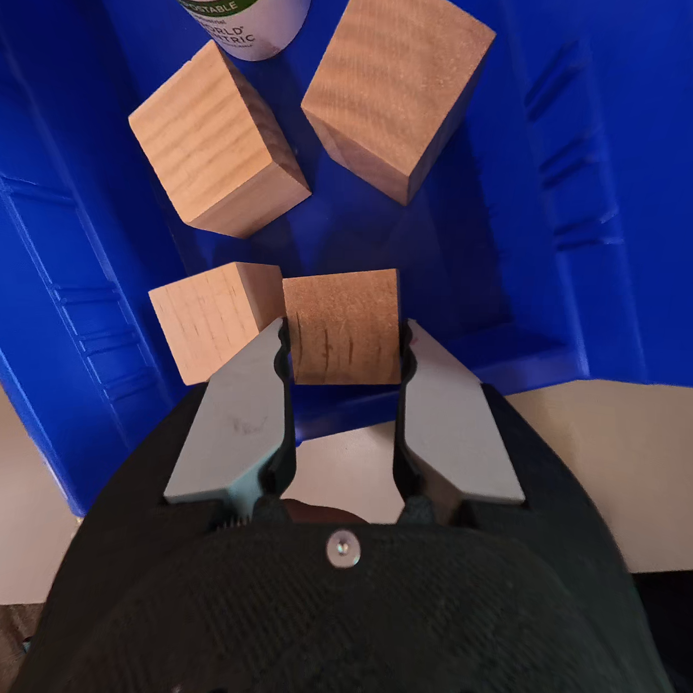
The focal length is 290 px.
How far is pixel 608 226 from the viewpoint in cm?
8.6

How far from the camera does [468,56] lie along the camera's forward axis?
99 mm

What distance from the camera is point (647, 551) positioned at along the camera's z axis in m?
0.179

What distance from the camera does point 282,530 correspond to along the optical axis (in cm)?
5.2

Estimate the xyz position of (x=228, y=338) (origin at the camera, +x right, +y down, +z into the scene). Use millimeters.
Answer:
(-57, -4, 140)

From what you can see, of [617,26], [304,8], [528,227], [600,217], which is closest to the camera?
[617,26]

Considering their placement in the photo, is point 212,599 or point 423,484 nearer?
point 212,599

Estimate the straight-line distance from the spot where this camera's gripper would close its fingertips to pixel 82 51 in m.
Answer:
0.210

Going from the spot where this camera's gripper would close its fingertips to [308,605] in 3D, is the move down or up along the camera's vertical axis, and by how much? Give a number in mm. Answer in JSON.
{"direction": "down", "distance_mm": 53}

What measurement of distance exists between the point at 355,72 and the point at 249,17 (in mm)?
69

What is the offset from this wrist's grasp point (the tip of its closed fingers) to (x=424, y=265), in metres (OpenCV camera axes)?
(0.045, -0.032, 0.012)

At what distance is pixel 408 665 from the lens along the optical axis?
1.52 inches

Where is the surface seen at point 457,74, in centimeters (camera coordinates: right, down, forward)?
(3.9, -9.4, 10.1)

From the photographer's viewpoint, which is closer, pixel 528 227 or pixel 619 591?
pixel 619 591

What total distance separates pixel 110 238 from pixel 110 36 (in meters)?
0.125

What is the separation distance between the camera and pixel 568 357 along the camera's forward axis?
11.7cm

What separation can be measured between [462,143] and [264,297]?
128mm

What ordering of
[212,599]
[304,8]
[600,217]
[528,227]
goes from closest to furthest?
[212,599]
[600,217]
[528,227]
[304,8]

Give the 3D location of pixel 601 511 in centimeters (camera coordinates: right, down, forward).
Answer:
(15.8, 10.2, 17.9)

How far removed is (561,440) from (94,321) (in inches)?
10.17

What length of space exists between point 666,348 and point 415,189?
0.387ft

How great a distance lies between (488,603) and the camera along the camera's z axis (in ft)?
0.144

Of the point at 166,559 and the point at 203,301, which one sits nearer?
the point at 166,559

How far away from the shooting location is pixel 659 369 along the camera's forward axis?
0.278ft

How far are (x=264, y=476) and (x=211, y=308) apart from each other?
3.80 inches

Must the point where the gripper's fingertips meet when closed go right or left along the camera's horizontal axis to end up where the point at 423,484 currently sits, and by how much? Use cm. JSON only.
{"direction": "right", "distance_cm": 1.9}

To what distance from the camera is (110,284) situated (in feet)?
0.477
